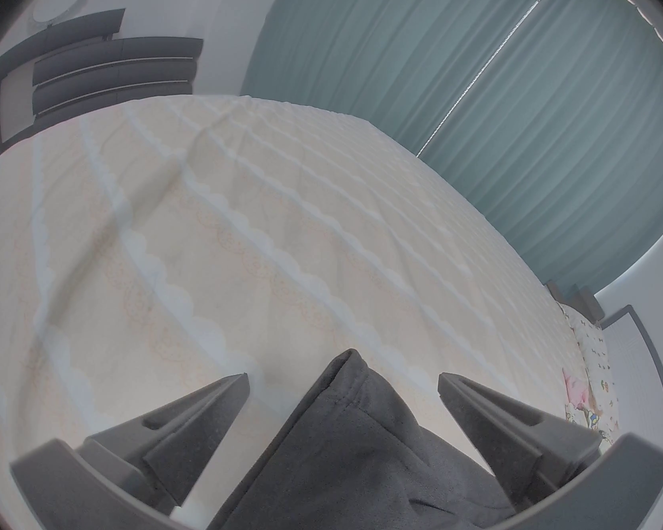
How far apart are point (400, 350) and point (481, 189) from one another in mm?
1382

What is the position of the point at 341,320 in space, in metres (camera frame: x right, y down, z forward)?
(0.007, 0.040, 0.148)

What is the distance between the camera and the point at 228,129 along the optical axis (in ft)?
0.872

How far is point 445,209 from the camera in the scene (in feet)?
1.616

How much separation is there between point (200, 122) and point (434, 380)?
436 mm

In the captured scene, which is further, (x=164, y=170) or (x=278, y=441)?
(x=164, y=170)

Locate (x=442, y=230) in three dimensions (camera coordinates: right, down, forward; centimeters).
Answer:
(21.8, -6.9, 37.1)

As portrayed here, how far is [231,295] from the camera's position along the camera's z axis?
12.4cm

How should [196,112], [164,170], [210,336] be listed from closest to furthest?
[210,336], [164,170], [196,112]

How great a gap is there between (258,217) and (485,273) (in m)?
0.426

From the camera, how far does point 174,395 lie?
7.7 cm

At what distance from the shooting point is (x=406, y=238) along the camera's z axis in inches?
10.79

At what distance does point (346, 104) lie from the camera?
122.7cm

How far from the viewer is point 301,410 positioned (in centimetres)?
9.8

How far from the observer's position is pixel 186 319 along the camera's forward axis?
0.103m

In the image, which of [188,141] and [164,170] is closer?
[164,170]

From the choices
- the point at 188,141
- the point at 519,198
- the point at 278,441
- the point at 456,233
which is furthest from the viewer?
the point at 519,198

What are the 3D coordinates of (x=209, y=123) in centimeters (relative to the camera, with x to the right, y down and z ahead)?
(-18.7, -21.7, 25.5)

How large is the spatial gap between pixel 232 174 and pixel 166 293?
0.149 metres

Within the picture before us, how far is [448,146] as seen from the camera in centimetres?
105.6

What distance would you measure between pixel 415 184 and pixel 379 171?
141 millimetres

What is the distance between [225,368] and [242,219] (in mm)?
119

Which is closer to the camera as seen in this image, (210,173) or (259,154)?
(210,173)
